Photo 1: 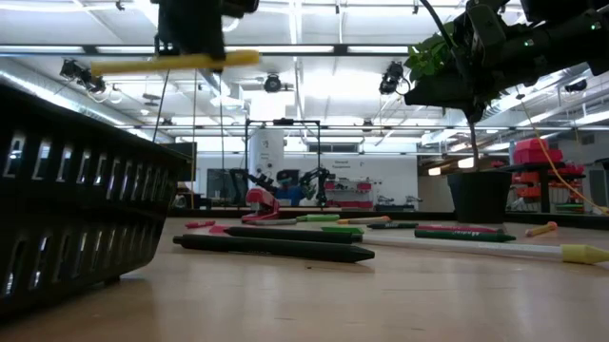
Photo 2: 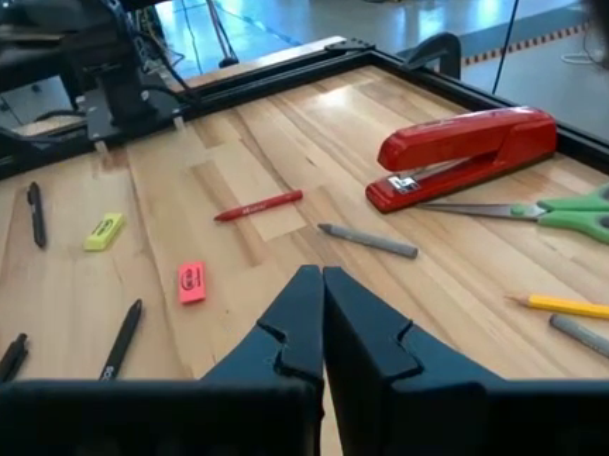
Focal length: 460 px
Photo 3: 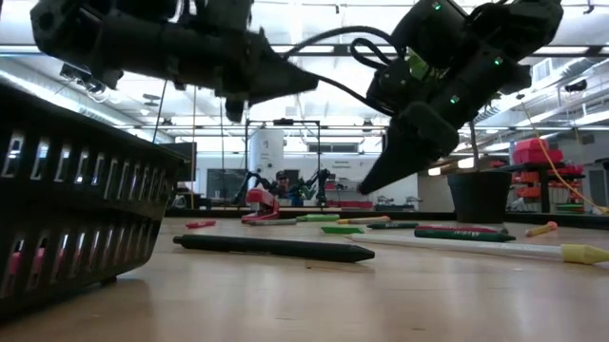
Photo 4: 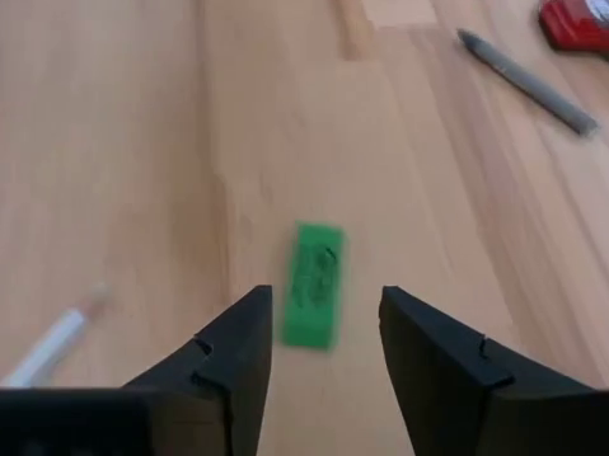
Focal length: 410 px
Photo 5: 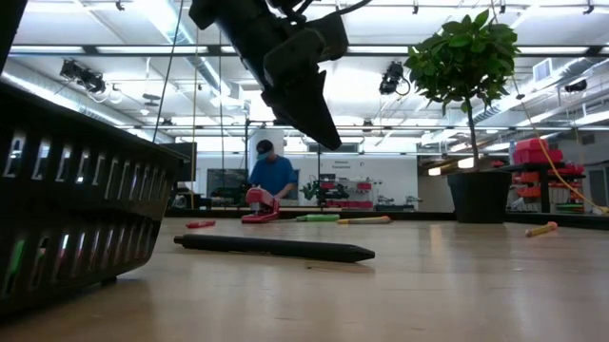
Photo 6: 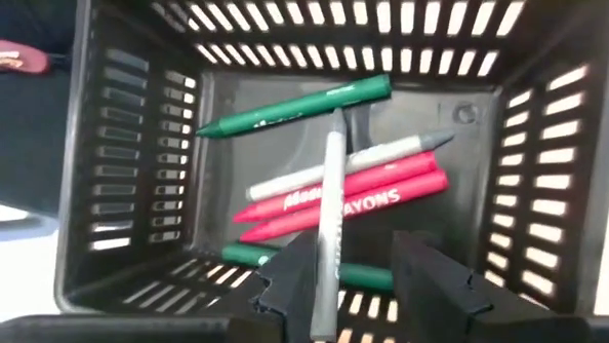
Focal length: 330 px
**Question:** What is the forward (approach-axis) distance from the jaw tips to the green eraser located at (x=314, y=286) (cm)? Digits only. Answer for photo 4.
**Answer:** 4.3

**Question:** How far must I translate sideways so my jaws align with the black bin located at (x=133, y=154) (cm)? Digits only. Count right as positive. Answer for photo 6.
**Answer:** -8.5

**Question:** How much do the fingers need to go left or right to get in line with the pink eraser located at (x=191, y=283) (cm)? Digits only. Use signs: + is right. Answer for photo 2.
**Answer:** -8.2

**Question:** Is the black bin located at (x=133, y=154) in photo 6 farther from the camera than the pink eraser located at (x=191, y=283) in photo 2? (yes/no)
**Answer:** No

